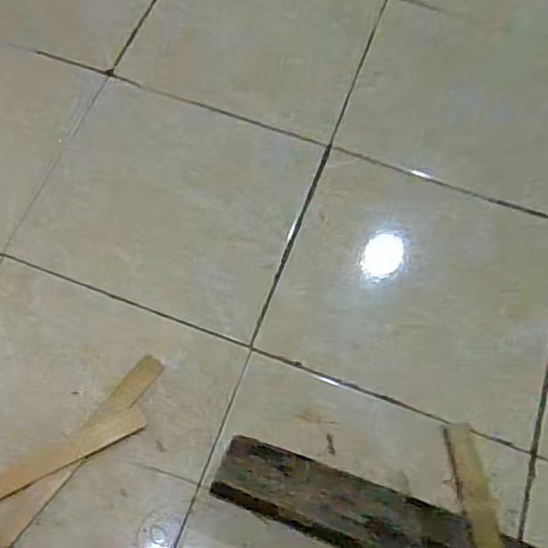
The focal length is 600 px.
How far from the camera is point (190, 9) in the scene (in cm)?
88.8

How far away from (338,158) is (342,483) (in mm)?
406

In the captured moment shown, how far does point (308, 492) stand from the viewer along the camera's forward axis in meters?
0.519

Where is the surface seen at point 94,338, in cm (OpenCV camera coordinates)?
(-18.4, 6.5, 59.6)

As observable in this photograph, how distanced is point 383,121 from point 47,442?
573 mm

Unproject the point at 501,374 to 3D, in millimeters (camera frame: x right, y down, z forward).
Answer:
(227, 109, 673)

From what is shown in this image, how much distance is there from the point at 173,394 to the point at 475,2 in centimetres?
70.9

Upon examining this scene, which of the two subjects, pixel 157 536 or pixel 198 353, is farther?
pixel 198 353

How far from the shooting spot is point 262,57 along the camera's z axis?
34.24 inches

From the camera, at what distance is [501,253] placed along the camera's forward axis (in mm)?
708

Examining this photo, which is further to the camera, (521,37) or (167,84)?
(521,37)

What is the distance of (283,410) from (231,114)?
1.297ft

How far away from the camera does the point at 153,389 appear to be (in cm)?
58.6

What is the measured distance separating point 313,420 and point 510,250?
280 mm

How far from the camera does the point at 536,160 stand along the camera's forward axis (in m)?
0.865

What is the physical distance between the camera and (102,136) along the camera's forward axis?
0.746 m

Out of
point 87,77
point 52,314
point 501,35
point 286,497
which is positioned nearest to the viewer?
point 286,497

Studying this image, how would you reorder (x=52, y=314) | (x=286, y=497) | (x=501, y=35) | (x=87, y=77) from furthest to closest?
(x=501, y=35) → (x=87, y=77) → (x=52, y=314) → (x=286, y=497)

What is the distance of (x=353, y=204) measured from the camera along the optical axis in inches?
29.38

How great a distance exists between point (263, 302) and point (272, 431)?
0.484 feet

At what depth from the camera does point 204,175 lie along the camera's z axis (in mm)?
753

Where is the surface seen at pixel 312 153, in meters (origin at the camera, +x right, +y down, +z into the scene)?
(0.040, -0.140, 0.790)

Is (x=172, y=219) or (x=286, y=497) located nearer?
(x=286, y=497)
